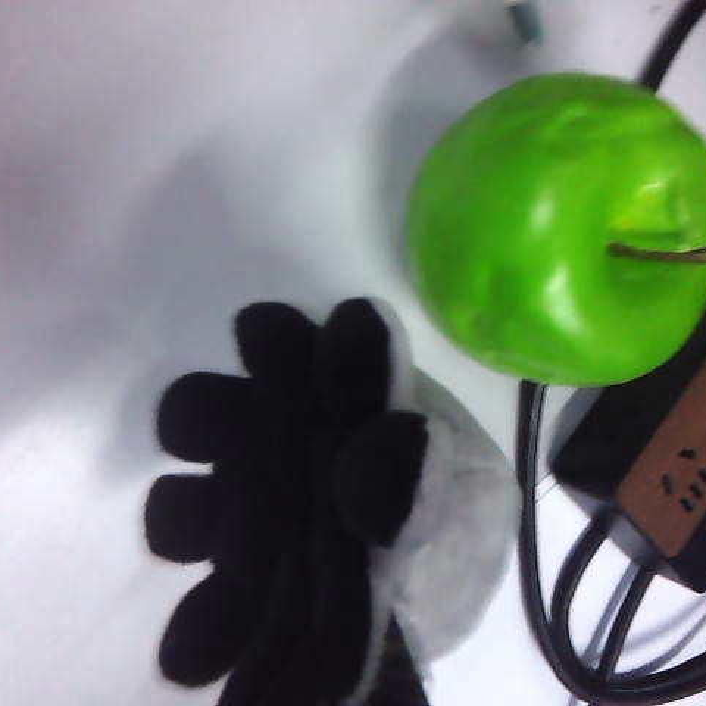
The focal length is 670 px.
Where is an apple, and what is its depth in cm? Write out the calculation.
Pixel: (565, 209)
Edges: (548, 381), (582, 76)
Apparent size = sqrt((582 - 548)^2 + (381 - 76)^2) = 307 px
Actual size: about 7.2 cm
Depth = focal length * actual size / apparent size = 670 * 7.2 / 307 = 15.7 cm
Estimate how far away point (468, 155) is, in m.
0.156
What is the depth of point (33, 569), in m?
0.164
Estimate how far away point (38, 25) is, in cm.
14.1
